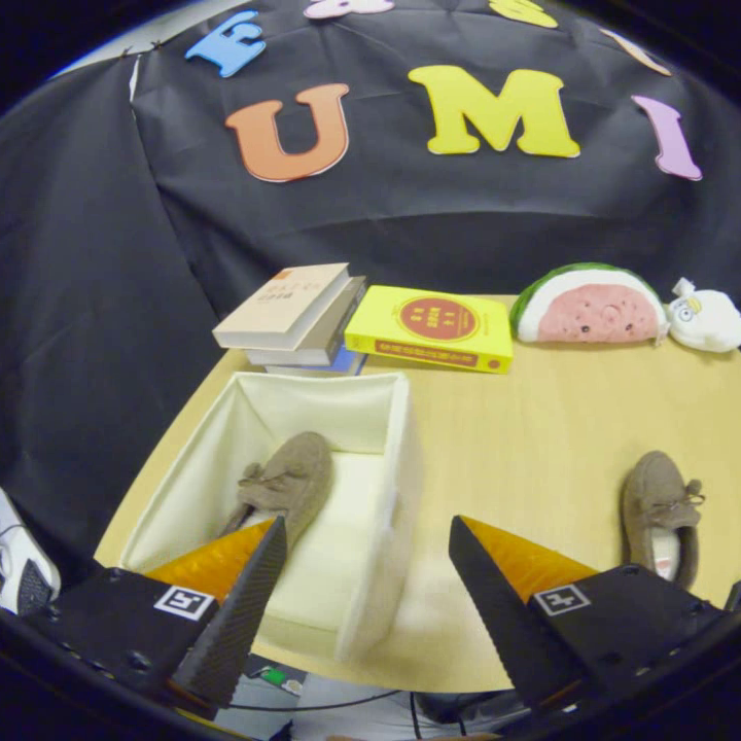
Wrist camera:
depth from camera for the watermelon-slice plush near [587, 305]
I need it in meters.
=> ~0.46 meters
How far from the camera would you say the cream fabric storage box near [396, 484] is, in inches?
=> ~9 inches
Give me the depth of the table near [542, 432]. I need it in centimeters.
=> ~39 centimeters
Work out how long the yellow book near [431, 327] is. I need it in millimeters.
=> ~264 millimeters
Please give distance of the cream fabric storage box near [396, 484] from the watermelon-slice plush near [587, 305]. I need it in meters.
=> ~0.47 meters
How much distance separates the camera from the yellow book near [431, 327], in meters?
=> ~0.52 meters
